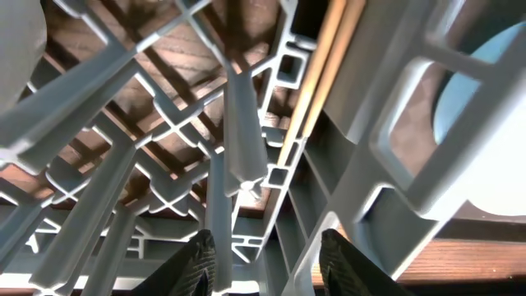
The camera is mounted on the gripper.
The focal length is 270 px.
Determine how far the end effector tips are from the wall lattice near (329, 164). (in meters) A rough figure will do. 0.07 meters
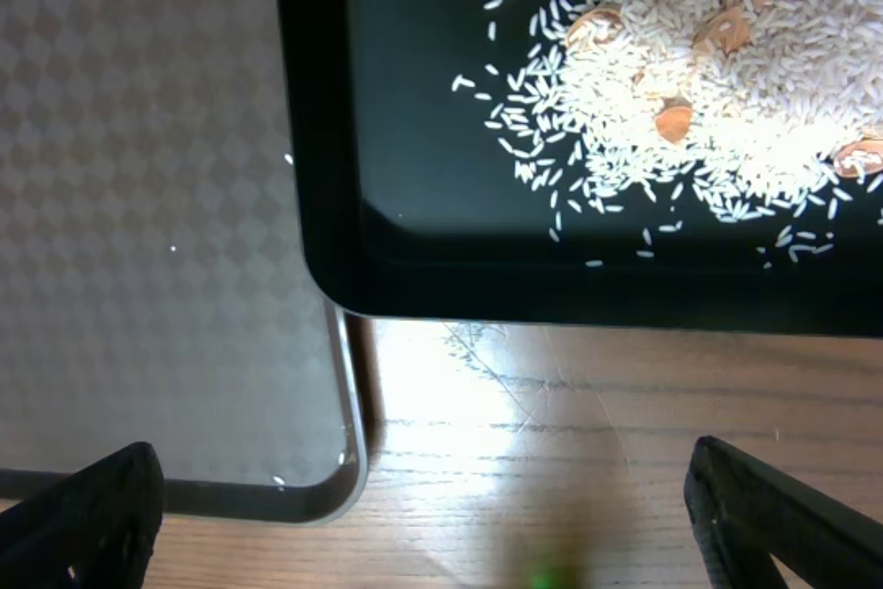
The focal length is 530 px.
Determine how far the end effector tips are from the shallow glossy black rectangular tray near (435, 246). (in meters) A rough figure will do. 0.14 meters
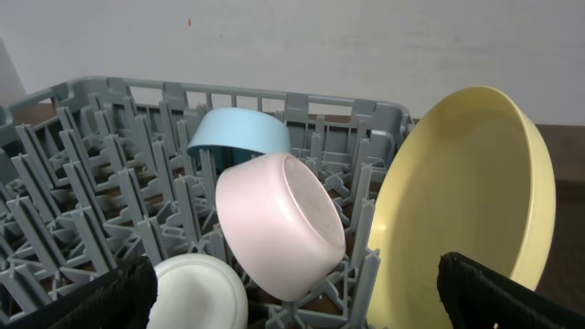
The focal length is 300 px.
Determine how far the end effector tips are from the round white bowl near (278, 224). (in meters) A rough figure will do. 0.08 meters
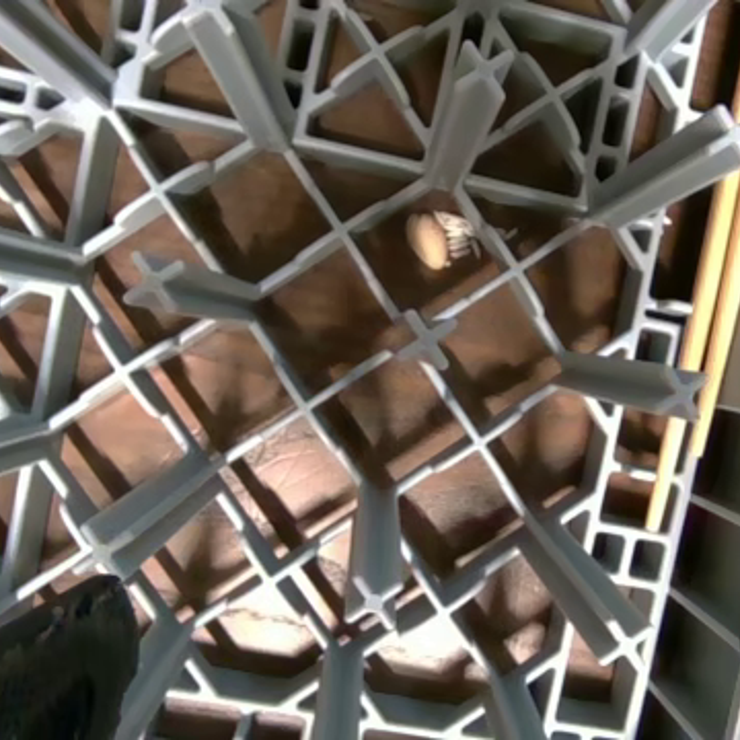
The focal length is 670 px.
Determine how far the end effector tips are from the small tan scrap near (440, 237). (in meters) A rough figure will do. 0.15 meters
